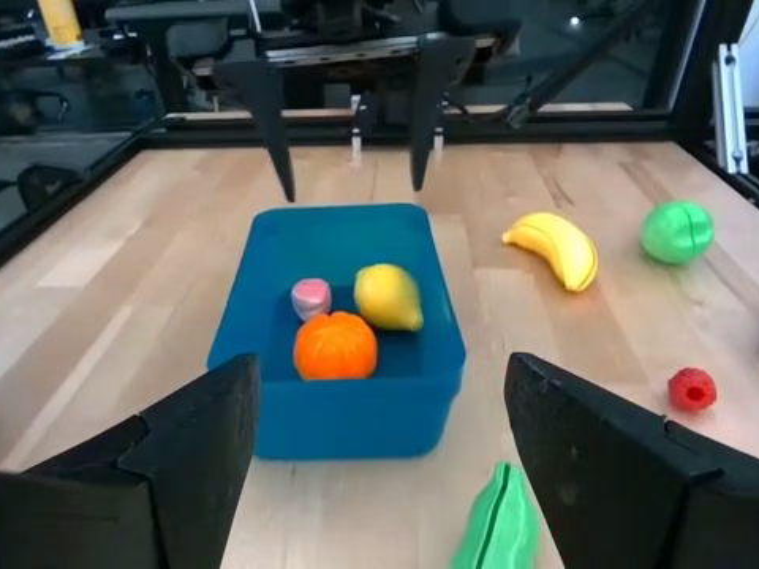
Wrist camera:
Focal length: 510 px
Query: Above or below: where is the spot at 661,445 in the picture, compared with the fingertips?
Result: below
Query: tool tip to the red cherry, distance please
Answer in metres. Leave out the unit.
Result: 0.258
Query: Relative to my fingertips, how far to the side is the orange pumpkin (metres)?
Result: left: 0.012
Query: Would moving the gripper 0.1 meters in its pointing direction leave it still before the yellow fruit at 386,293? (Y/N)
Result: Y
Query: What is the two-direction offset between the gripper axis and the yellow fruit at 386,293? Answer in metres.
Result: right: 0.020, down: 0.063
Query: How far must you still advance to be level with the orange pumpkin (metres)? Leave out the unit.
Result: 0.176
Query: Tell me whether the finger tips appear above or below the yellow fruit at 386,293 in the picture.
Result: below
